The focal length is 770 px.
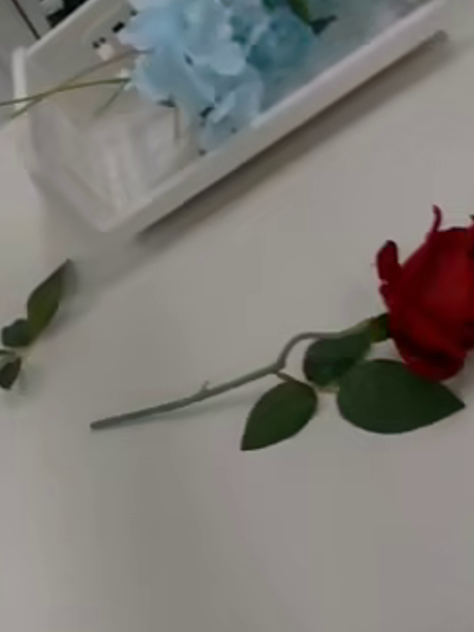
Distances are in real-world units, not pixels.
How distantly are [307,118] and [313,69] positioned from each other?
0.081m

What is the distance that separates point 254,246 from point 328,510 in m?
0.250

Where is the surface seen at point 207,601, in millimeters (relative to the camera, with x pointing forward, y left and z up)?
(436, 16, -168)

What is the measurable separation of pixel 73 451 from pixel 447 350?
29.3 centimetres

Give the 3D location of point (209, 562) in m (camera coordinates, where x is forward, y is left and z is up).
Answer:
(0.454, 0.016, -0.150)

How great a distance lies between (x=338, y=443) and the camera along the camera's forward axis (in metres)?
0.464

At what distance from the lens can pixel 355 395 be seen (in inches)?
18.84

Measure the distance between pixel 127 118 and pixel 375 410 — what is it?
1.651ft

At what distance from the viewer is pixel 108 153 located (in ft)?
2.698

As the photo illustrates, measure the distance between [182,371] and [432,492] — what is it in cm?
22.1

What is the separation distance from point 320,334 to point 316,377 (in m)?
0.036

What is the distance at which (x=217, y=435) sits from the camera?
51.4 cm

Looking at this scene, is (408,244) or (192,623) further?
(408,244)

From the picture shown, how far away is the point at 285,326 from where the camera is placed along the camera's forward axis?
0.549 m

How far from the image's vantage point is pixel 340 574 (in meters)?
0.409

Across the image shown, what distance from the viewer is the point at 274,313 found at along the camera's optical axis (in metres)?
0.563

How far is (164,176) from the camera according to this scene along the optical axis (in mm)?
737

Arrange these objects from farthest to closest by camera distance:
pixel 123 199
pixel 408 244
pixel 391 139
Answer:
pixel 123 199, pixel 391 139, pixel 408 244

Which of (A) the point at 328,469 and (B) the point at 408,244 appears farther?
(B) the point at 408,244

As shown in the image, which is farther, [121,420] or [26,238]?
[26,238]

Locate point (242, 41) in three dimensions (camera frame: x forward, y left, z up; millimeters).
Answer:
(695, -3, 231)

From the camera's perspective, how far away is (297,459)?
47.1 centimetres

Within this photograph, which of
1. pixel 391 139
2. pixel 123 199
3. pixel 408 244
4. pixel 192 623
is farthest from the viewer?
pixel 123 199
